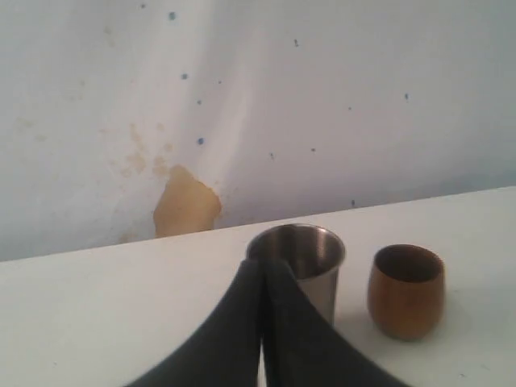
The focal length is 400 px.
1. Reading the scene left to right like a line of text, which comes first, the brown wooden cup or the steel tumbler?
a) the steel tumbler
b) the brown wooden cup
a
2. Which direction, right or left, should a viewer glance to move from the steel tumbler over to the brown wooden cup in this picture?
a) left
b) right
b
